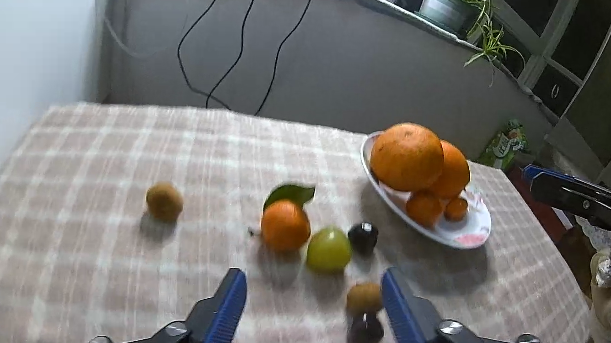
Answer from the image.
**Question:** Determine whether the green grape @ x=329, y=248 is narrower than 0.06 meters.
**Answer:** Yes.

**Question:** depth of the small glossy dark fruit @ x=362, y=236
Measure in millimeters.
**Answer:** Maybe 225 millimeters.

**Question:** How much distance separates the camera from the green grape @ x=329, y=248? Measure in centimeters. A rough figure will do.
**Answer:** It's roughly 20 centimeters from the lens.

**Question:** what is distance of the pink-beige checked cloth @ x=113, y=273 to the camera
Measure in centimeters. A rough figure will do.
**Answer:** Roughly 15 centimeters from the viewpoint.

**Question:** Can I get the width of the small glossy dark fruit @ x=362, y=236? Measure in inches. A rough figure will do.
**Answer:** That'd be about 1 inch.

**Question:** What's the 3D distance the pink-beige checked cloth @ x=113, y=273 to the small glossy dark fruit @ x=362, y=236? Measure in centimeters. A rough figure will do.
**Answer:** Just about 19 centimeters.

